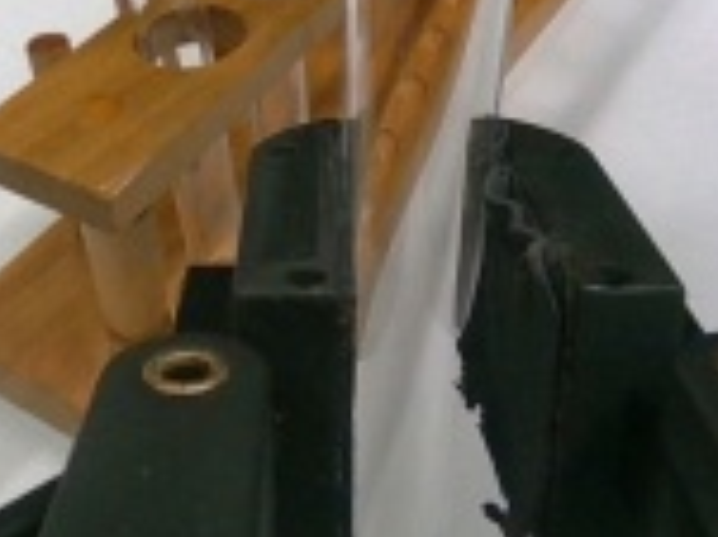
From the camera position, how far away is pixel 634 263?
0.260 ft

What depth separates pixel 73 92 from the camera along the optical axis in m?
0.186

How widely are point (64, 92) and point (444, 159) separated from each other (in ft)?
0.417

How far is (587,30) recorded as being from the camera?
350 millimetres

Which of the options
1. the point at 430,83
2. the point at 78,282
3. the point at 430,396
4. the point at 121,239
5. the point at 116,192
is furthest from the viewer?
the point at 78,282

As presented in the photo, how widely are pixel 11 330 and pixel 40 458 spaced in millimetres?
30

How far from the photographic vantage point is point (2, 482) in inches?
8.99

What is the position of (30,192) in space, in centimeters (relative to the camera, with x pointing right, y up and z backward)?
(-5.7, 1.3, -17.7)

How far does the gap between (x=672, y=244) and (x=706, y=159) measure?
0.040 metres

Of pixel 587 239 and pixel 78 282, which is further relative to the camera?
pixel 78 282

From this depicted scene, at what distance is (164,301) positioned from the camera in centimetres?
21.6

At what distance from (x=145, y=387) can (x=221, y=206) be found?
0.158 meters

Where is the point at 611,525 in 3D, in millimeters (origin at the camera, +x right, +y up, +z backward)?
(20, -20, -86)

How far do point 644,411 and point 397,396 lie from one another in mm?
22

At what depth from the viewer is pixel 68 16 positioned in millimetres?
358

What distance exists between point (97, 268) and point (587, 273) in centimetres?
14.6

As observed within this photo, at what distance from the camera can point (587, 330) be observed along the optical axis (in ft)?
0.251

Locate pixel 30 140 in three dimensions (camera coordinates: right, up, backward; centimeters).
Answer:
(-5.7, 2.3, -17.7)

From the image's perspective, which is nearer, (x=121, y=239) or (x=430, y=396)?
(x=430, y=396)

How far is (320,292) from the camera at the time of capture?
0.080 metres

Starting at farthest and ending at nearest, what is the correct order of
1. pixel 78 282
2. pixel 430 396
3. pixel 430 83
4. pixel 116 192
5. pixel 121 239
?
pixel 78 282 → pixel 121 239 → pixel 116 192 → pixel 430 396 → pixel 430 83

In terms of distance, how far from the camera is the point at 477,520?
0.223 metres

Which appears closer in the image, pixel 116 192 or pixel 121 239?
pixel 116 192
